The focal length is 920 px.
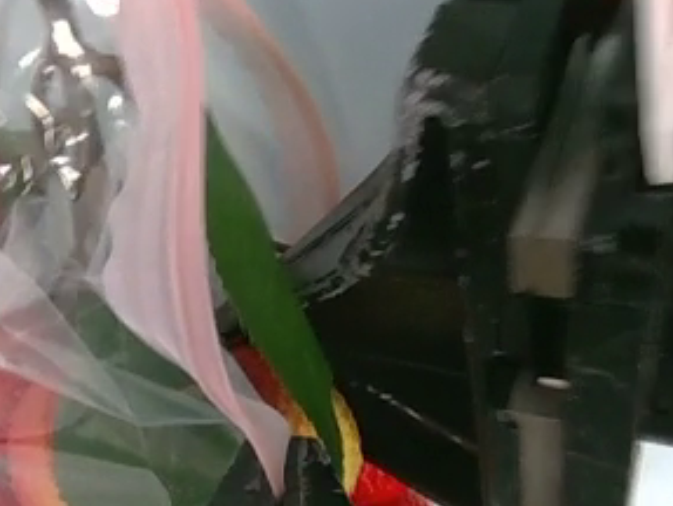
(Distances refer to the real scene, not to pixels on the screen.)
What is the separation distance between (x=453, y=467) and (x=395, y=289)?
39 mm

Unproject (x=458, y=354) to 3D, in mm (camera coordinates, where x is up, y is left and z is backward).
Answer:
(-17, -20, -148)

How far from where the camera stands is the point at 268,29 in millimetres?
232

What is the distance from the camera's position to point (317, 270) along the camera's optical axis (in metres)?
0.156

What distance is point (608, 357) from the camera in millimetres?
123

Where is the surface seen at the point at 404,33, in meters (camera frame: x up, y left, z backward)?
(0.053, -0.017, -0.229)

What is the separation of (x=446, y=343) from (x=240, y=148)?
10.3 cm

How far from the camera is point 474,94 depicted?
0.113m

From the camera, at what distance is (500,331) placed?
5.17 inches

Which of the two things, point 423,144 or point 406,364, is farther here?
point 406,364

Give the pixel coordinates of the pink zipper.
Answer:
(155, 64)

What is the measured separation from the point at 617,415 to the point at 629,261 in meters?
0.028

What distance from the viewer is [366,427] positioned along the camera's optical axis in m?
0.166

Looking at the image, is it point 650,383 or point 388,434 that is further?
point 388,434

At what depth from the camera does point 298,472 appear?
0.122m

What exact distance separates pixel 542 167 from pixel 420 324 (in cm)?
4.0

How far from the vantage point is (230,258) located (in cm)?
14.6
